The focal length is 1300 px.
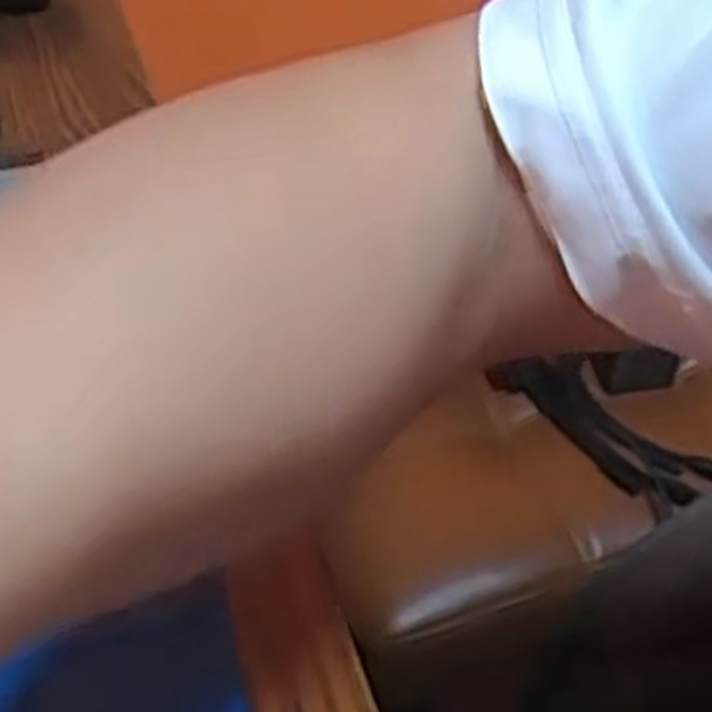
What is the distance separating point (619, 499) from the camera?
0.83 m

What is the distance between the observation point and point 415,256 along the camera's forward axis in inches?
10.88

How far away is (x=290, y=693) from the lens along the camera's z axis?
382 millimetres

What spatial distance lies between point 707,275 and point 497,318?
0.167 feet

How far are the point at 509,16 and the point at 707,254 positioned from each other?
0.07 meters

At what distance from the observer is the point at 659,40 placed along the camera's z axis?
270 millimetres

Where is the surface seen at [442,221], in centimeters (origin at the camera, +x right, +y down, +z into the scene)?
(1.9, -2.8, 27.9)

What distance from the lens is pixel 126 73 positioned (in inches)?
27.43

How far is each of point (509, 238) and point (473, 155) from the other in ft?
0.07

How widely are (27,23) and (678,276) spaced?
60.6cm

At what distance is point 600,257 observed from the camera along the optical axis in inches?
11.08

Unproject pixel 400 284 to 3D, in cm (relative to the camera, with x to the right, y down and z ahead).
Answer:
(1.0, -1.5, 27.4)

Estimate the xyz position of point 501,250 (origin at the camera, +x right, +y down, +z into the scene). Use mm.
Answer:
(33, -23, 292)

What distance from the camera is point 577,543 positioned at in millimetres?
848

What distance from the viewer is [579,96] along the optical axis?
0.897 ft

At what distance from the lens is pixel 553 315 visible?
312 mm

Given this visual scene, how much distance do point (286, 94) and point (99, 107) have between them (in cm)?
41.6
